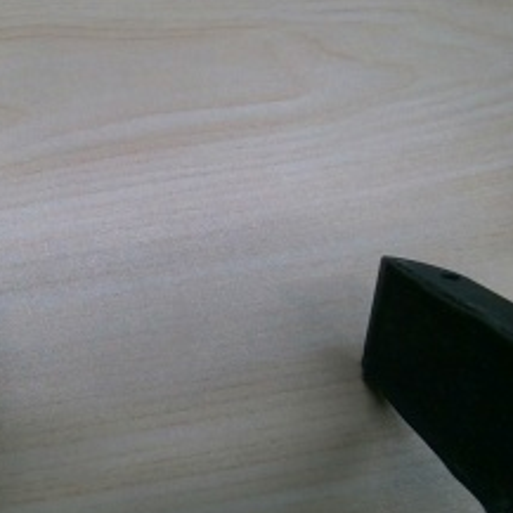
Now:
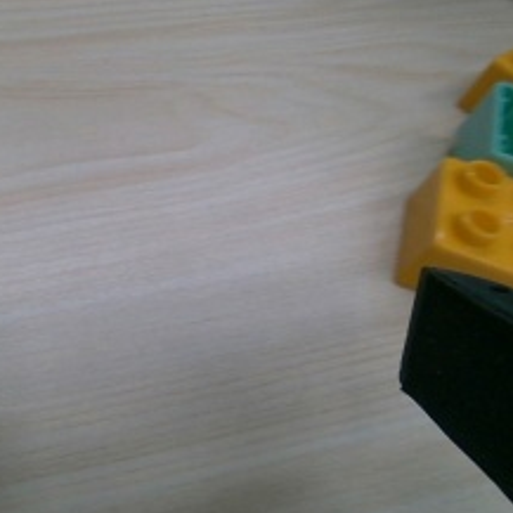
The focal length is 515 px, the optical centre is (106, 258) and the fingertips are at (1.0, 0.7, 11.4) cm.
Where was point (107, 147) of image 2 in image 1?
[197, 96]
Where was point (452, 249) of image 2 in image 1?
out of view
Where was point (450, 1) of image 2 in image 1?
out of view
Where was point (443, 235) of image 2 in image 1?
out of view
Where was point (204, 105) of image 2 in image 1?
[311, 46]
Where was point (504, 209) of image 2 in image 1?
out of view
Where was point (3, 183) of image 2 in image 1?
[78, 137]
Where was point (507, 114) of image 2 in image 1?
out of view
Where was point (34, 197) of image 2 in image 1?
[114, 153]
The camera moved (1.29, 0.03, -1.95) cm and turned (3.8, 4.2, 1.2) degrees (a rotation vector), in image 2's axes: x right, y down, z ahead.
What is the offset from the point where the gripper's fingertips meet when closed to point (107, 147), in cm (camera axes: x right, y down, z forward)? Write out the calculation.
Match in image 1: (197, 96)
Lens distortion: small
With the camera's turn undone = (197, 96) rotated by (-3.8, -4.2, -1.2) degrees = (154, 133)
Shift in x = 154 - 107 = 47 px
Pixels from centre = 154 - 106 = 48 px
Depth = (focal length · move right - pixels from centre · move ahead) / shift = (515 · 1.29 - 48 · (-1.95)) / 47 = (664.35 - (-93.6)) / 47 = 757.95 / 47 = 16.1 cm
Right of the camera = (x - centre x) · depth / focal length = (107 - 106) · 16.1 / 515 = 0.0 cm
Down from the camera = (y - centre y) · depth / focal length = (147 - 258) · 16.1 / 515 = -3.5 cm
From the fingertips = (right, down, depth) - fingertips = (0.0, -3.5, 16.1) - (1.0, 0.7, 11.4) = (-1.0, -4.2, 4.7) cm
Would the fingertips close on that exact spot? no
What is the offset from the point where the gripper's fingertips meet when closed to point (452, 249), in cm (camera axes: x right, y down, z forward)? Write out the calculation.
Match in image 1: out of view, so can't triangulate
Depth by eye ≈ 12.0 cm
Right of the camera = (x - centre x) · depth / focal length = (452 - 106) · 12.0 / 515 = 8.1 cm
Down from the camera = (y - centre y) · depth / focal length = (249 - 258) · 12.0 / 515 = -0.2 cm
From the fingertips = (right, down, depth) - fingertips = (8.1, -0.2, 12.0) - (1.0, 0.7, 11.4) = (7.1, -0.9, 0.6) cm
Would the fingertips close on that exact spot? no
